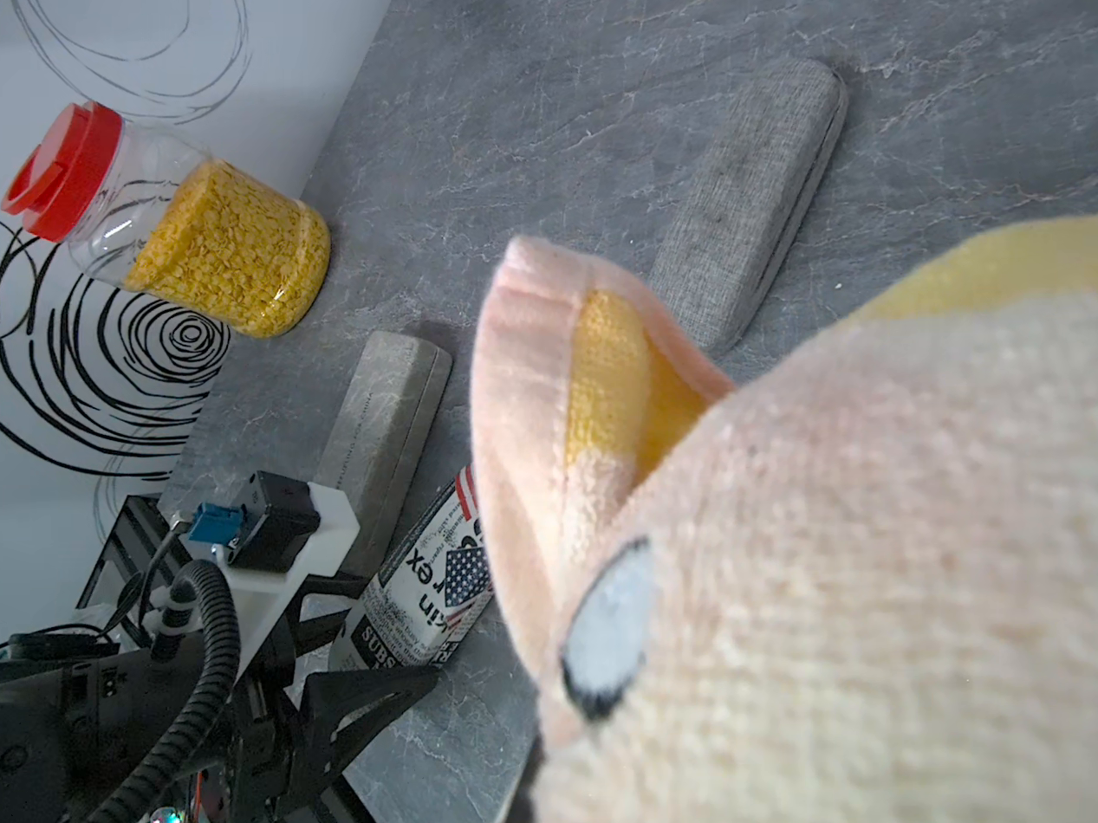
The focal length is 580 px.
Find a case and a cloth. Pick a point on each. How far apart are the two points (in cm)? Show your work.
Case: at (431, 593), depth ≈ 33.3 cm
Cloth: at (978, 567), depth ≈ 4.7 cm
Difference in the image plane ≈ 17.5 cm
Depth difference = 33.3 - 4.7 = 28.6 cm
Straight-line distance = √(difference in the image plane² + depth difference²) = √(17.5² + 28.6²) = 33.5 cm
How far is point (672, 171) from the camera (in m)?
0.38
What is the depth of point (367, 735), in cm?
31.2
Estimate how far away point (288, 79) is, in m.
0.70
